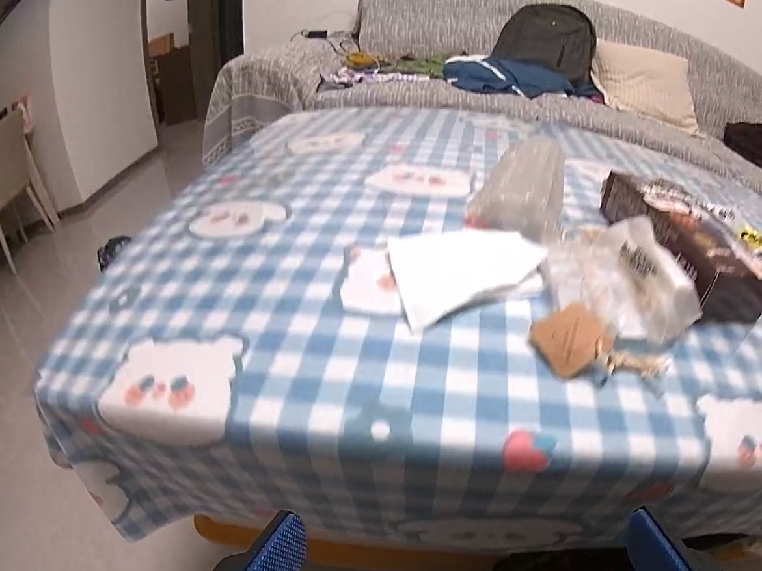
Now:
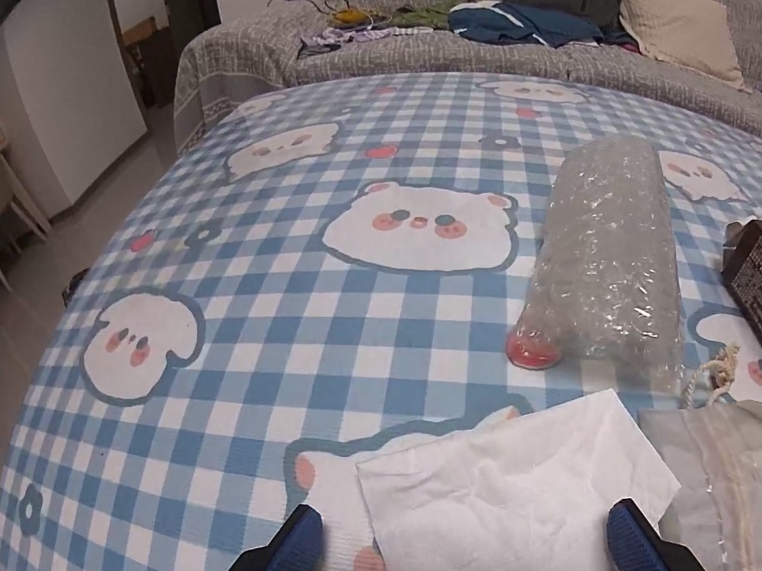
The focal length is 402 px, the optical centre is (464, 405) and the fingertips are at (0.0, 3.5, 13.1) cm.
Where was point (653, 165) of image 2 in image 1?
[552, 148]
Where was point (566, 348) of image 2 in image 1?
[494, 219]
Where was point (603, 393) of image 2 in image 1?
[512, 233]
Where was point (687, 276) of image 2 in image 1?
[575, 208]
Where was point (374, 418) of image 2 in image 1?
[394, 239]
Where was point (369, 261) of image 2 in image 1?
[391, 191]
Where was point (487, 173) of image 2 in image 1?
[461, 162]
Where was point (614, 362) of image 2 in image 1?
[518, 222]
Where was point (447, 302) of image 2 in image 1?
[433, 206]
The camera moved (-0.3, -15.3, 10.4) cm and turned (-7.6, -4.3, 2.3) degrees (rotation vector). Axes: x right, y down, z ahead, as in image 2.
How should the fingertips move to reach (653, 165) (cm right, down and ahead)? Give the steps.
Same point in image 1: (552, 148)
Lens distortion: too large to triangulate
Estimated depth: about 15.6 cm
Right of the camera: about 9.3 cm
Down from the camera: about -11.9 cm
From the fingertips = (right, down, depth) - fingertips = (9.3, -11.9, 15.6) - (0.0, 3.5, 13.1) = (9.3, -15.4, 2.5) cm
Is that point where the fingertips would close? no
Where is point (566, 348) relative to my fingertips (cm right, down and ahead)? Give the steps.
Same point in image 1: (494, 219)
Lens distortion: too large to triangulate
Estimated depth: about 14.1 cm
Right of the camera: about 3.7 cm
Down from the camera: about -2.1 cm
From the fingertips = (right, down, depth) - fingertips = (3.7, -2.1, 14.1) - (0.0, 3.5, 13.1) = (3.7, -5.6, 1.0) cm
Is that point where the fingertips would close? no
